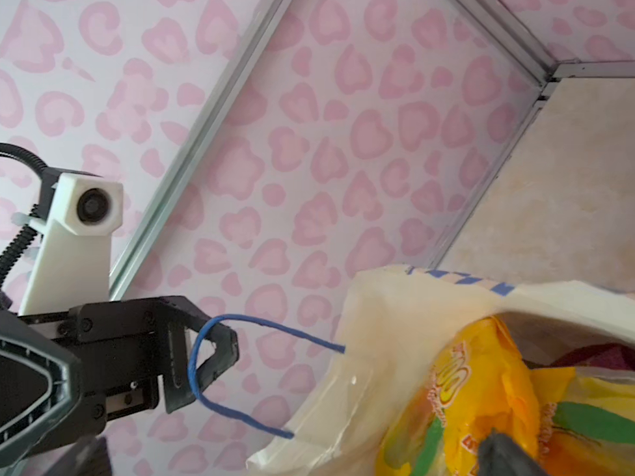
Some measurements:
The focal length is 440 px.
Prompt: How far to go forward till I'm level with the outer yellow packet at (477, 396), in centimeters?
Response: 11.6cm

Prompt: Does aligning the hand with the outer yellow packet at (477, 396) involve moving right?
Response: Yes

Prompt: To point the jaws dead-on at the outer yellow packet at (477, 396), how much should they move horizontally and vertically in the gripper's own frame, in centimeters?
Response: Right: 11.0cm, down: 11.4cm

